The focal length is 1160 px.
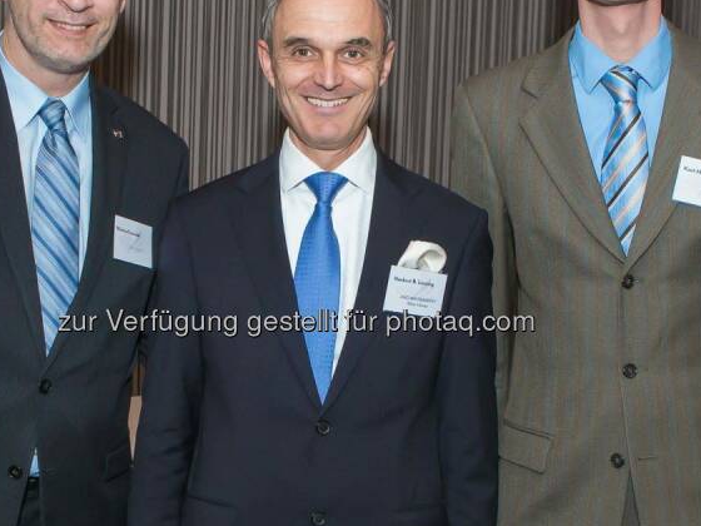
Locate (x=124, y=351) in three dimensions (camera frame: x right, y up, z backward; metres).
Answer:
(-0.41, -0.16, -2.07)

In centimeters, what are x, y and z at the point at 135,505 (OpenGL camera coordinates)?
(-35, -39, -187)

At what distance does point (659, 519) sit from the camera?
1.96m

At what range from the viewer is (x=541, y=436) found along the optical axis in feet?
6.58

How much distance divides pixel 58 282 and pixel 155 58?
97.2 inches

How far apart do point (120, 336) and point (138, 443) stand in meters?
0.25

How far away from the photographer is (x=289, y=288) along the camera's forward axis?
187cm

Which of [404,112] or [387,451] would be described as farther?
[404,112]

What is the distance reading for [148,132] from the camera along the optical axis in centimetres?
223

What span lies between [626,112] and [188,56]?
2.61 metres

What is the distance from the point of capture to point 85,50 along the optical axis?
2.05 m

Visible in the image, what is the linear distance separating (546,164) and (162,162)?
73 centimetres

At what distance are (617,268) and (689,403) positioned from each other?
10.0 inches

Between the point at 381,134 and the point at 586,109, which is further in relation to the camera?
the point at 381,134

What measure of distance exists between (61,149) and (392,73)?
2.59 m

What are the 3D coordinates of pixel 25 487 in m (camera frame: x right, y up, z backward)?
(-0.55, -0.38, -1.95)

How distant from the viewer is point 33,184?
201 cm

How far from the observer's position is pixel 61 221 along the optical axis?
2.01m

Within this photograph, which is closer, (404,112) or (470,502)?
(470,502)

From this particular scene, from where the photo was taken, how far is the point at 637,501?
6.47ft

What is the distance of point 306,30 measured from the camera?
1.91 m
